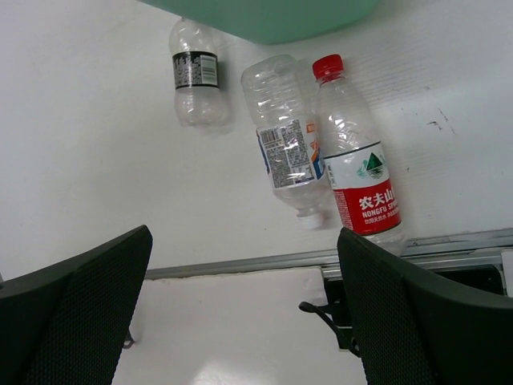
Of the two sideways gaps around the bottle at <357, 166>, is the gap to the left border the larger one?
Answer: Yes
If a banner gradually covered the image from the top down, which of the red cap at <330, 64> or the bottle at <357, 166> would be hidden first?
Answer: The red cap
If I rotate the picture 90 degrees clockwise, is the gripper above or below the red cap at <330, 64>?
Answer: Above
